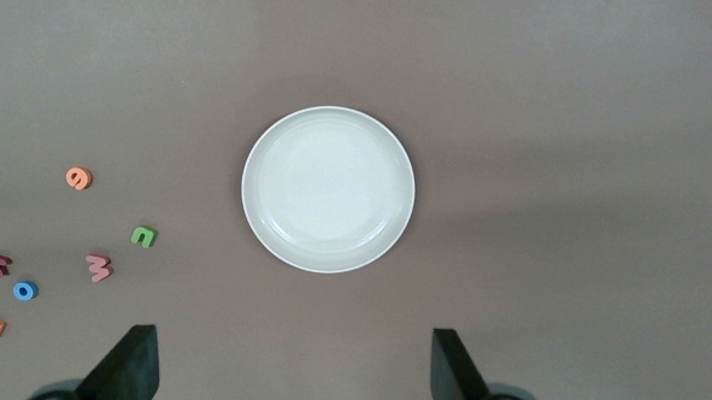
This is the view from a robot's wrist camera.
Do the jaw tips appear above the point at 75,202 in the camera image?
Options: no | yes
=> no
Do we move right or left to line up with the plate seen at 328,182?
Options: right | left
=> right
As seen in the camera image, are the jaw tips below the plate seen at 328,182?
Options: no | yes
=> yes
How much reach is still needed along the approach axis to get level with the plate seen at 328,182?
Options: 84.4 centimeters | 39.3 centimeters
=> 39.3 centimeters
